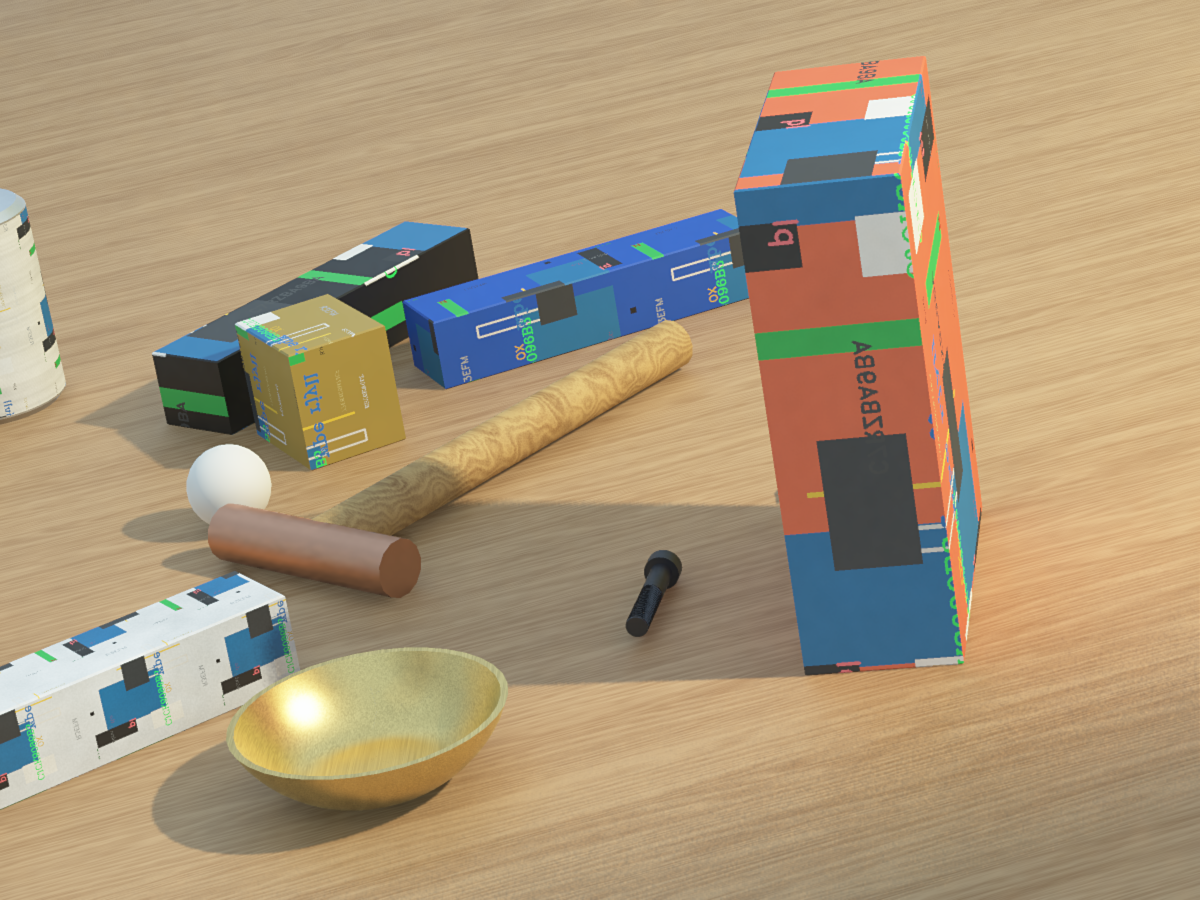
| sensor-to-box located at (320,381) distance | 1.73 m |
| sensor-to-bolt located at (653,590) distance | 1.52 m |
| sensor-to-spot at (853,776) distance | 1.36 m |
| sensor-to-spot at (985,443) distance | 1.65 m |
